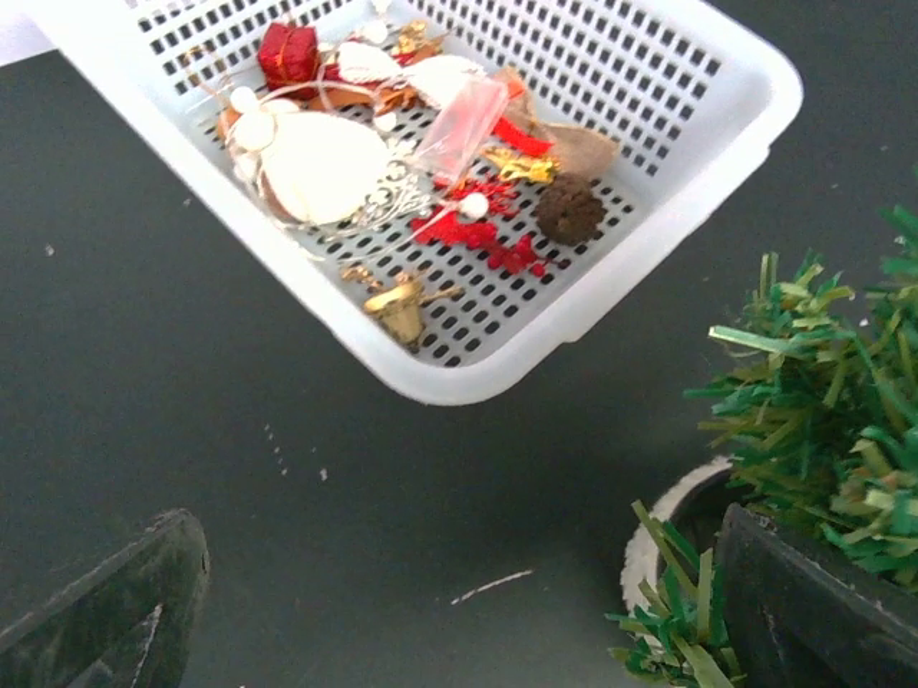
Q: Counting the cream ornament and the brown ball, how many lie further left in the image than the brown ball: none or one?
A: one
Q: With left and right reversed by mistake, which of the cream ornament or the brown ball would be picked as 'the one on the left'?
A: the brown ball
